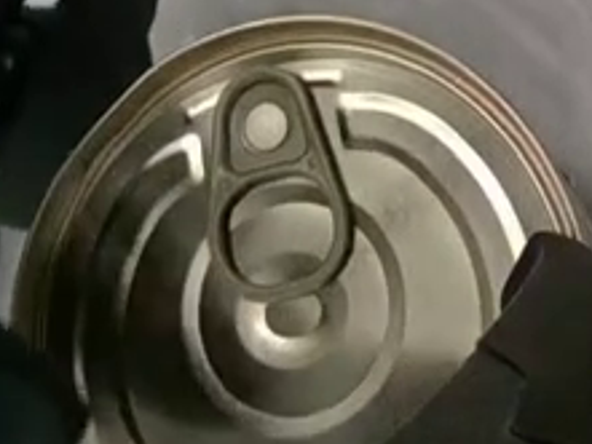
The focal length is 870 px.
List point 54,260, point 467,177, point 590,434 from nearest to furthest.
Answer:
point 590,434 → point 467,177 → point 54,260

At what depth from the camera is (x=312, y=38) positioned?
0.127 m

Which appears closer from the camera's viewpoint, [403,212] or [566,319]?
[566,319]

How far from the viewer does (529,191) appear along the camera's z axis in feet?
0.374

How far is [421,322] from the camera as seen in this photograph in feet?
0.394

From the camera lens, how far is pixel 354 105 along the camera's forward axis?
0.417 feet

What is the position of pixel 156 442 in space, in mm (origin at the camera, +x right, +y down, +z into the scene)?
(-18, 31, 133)

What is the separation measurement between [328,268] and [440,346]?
19 millimetres

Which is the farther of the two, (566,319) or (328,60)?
(328,60)

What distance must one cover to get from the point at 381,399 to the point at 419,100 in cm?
4.2

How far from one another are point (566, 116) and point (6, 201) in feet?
0.398

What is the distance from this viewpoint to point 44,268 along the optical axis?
140 millimetres

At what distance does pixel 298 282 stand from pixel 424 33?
80 millimetres

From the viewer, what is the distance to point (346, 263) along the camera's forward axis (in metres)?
0.125

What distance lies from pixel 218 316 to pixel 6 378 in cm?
2.9

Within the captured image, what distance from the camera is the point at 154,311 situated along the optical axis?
0.137 m

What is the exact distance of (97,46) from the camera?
0.192 metres

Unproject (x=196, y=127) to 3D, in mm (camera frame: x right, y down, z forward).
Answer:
(-14, -15, 137)

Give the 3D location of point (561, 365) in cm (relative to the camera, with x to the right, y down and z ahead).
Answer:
(2.2, 1.2, 6.9)

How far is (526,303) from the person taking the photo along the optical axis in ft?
0.270

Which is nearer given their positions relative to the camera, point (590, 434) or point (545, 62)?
point (590, 434)

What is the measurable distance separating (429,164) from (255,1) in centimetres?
12.6

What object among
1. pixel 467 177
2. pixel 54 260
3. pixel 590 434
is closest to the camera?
pixel 590 434
